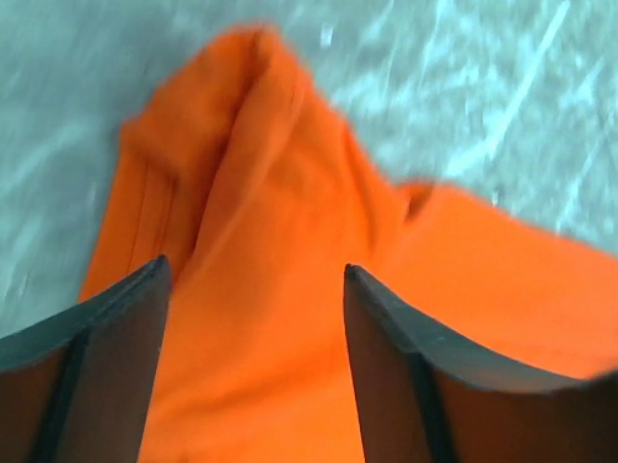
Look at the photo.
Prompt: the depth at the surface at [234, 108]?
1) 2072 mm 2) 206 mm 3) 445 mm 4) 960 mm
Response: 2)

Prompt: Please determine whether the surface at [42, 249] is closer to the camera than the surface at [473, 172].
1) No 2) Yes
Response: 2)

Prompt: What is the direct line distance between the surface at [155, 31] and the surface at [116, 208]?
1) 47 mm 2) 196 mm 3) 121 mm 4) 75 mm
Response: 4)

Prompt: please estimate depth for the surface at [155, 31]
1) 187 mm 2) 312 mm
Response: 1)

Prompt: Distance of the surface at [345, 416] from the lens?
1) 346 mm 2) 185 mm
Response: 1)

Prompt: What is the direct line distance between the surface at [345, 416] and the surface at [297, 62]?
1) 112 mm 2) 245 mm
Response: 2)

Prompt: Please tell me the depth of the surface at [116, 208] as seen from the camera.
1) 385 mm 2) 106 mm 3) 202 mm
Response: 3)

